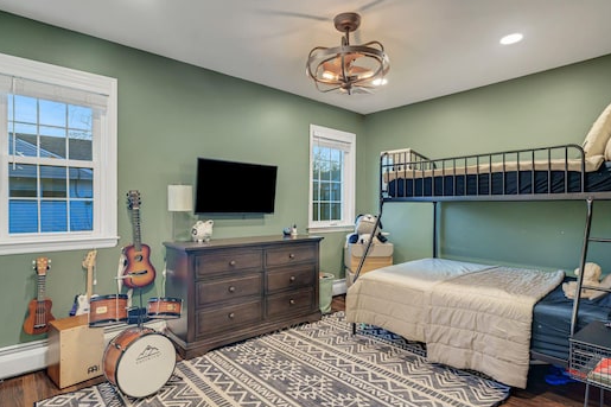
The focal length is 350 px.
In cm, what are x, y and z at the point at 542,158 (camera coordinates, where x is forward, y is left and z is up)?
(363, -239, 45)

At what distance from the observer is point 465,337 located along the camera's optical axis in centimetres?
252

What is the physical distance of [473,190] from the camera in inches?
120

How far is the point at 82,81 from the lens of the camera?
2831mm

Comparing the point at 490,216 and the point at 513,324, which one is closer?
the point at 513,324

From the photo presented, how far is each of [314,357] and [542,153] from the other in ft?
9.99

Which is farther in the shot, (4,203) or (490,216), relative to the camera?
(490,216)

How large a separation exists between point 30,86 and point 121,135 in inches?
27.0

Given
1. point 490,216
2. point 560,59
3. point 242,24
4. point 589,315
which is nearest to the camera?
point 589,315

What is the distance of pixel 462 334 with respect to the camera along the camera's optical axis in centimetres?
254

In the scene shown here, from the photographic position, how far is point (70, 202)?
112 inches

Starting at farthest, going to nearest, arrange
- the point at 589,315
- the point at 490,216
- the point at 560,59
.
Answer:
the point at 490,216 > the point at 560,59 > the point at 589,315

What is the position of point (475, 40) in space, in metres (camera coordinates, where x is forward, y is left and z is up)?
(3.01, -1.40, 1.34)

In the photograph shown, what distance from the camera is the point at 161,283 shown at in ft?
10.7

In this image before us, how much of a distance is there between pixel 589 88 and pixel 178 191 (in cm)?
390

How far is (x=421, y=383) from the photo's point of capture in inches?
96.5

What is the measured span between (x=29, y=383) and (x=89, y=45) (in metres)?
2.60

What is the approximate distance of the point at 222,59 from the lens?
3382 mm

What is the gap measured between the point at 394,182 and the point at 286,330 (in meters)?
1.83

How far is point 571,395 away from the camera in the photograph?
2.37 metres

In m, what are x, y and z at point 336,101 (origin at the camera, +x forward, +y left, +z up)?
(4.72, -0.40, 1.34)

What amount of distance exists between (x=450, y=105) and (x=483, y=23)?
173 centimetres
